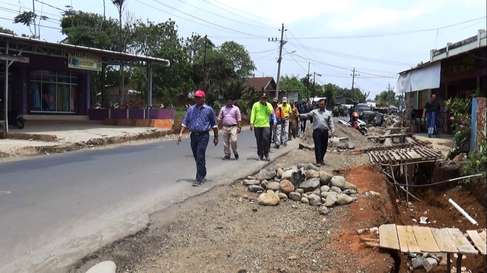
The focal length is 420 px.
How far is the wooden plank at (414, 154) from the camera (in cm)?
1010.9
